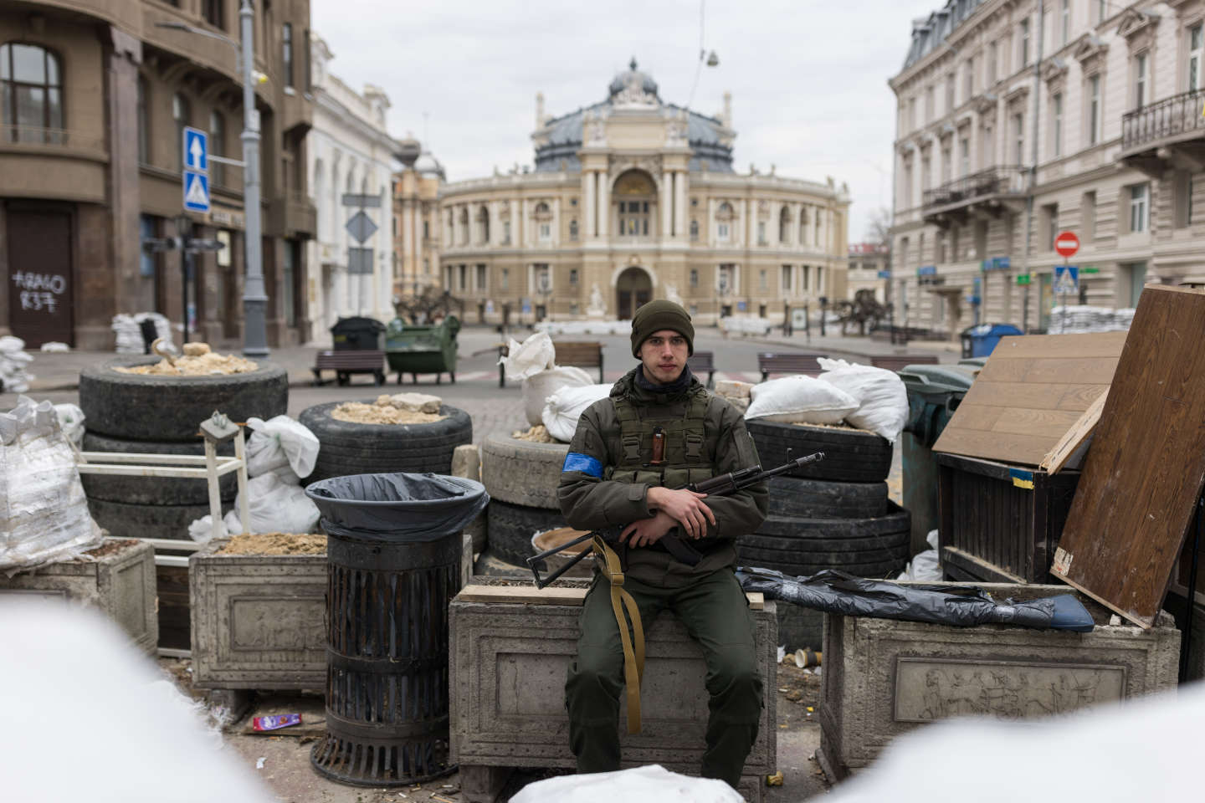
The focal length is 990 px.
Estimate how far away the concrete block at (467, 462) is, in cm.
644.1
